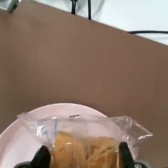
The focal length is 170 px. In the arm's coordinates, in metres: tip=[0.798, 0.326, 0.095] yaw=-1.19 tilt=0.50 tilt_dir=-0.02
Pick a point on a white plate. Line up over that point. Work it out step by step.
White plate: at (14, 135)
Spot straight below the gripper: (86, 147)
Offset right in the image ≈ -0.080 m
Offset up in the image ≈ 0.016 m
Image right, in the arm's axes = (cos(yaw), sin(yaw)) = (cos(-1.19), sin(-1.19)) = (0.372, -0.928)
Image up, in the arm's axes = (-sin(yaw), cos(yaw)) = (0.928, 0.372)
Move = offset right × image right + offset up × image up = -0.080 × (0.372, -0.928) + 0.016 × (0.928, 0.372) = (-0.015, 0.080) m
Goal = tip + move = (0.798, 0.326) + (-0.015, 0.080) = (0.783, 0.406) m
Distance to move = √((-0.015)² + 0.080²) = 0.081 m
Lined up before moving (within 0.02 m)? 0.081 ≥ 0.02, so no
